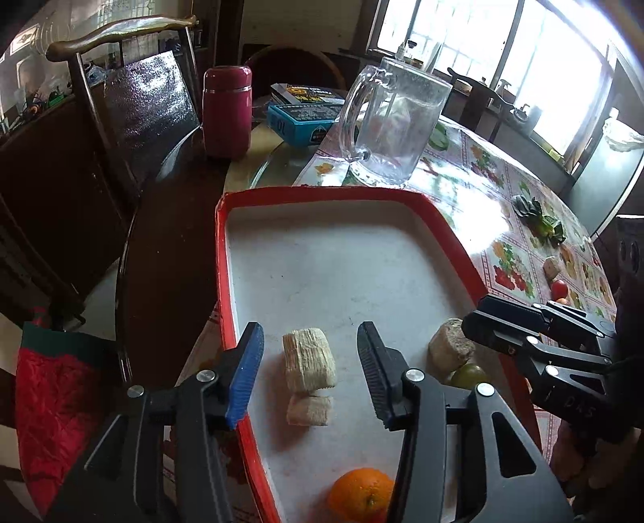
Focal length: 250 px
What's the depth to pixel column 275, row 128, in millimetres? Roughly 324 millimetres from the viewpoint.
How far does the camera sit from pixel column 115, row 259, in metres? It's 0.922 metres away.
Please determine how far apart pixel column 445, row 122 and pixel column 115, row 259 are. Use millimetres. About 1344 millimetres, straight-line.
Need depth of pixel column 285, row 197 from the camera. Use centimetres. 20.5 centimetres, roughly.
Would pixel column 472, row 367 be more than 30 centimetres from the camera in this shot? nope
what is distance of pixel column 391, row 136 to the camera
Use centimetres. Its depth is about 23.1 centimetres.
